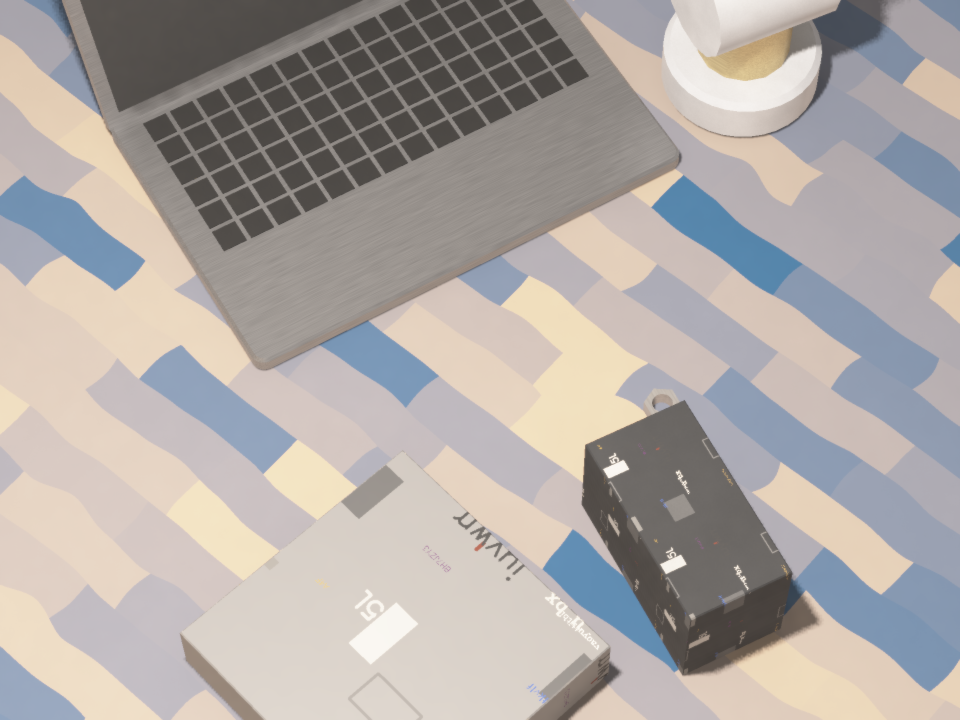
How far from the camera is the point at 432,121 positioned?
1.700 metres

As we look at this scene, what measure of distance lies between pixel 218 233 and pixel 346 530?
23.6 cm

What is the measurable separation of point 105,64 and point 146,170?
0.070 m

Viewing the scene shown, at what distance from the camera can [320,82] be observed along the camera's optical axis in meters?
1.717

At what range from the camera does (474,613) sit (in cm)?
149.7

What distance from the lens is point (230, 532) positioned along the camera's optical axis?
1567mm

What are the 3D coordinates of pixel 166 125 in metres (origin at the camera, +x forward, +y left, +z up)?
(1.699, 0.198, 0.148)

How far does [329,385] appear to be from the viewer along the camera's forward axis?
1617 millimetres

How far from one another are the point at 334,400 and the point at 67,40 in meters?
0.326

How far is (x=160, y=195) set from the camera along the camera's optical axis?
1673 millimetres

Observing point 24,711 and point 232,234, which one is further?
point 232,234

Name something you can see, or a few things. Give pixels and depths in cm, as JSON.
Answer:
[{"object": "laptop", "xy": [358, 143], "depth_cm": 169.1}]

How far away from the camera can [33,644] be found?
5.025ft

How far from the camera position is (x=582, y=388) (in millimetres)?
1615

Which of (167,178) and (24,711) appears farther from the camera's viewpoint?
(167,178)

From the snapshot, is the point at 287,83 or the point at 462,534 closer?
the point at 462,534

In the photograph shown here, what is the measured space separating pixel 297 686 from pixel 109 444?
21.4cm

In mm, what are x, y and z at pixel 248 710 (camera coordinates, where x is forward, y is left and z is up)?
(1482, 128, -194)
